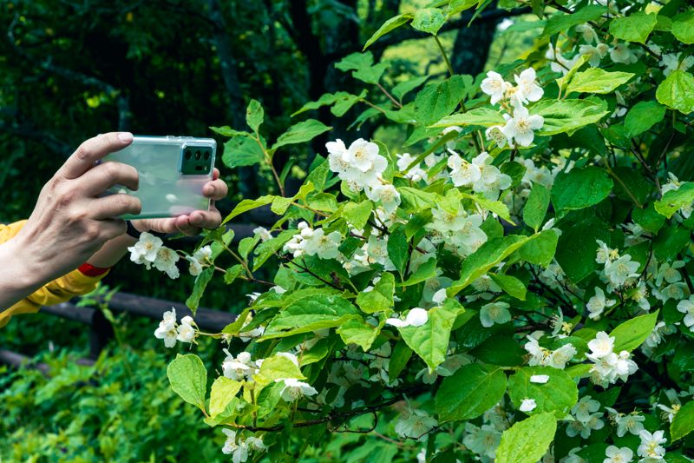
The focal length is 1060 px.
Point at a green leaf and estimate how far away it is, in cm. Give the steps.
Pixel: (310, 315)
Edges: (265, 328), (352, 305)
Size in the image = sqrt((352 - 265)^2 + (328 - 305)^2) = 90 px
Actual size: about 9.2 cm
Depth = focal length * actual size / size in the image = 1060 * 9.2 / 90 = 108.4 cm
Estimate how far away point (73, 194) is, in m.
1.270
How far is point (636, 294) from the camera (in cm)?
124.9
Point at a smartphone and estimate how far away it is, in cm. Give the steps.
Pixel: (167, 174)
Edges: (105, 193), (212, 168)
Size in the image = sqrt((212 - 105)^2 + (193 - 168)^2) = 110 px
Actual size: about 13.8 cm
Depth = focal length * actual size / size in the image = 1060 * 13.8 / 110 = 133.0 cm
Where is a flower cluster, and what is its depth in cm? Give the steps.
Pixel: (515, 106)
Edges: (513, 76), (517, 144)
Size in the image = sqrt((517 - 513)^2 + (144 - 76)^2) = 68 px
Actual size: about 7.2 cm
Depth = focal length * actual size / size in the image = 1060 * 7.2 / 68 = 112.2 cm
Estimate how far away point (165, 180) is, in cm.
133.0
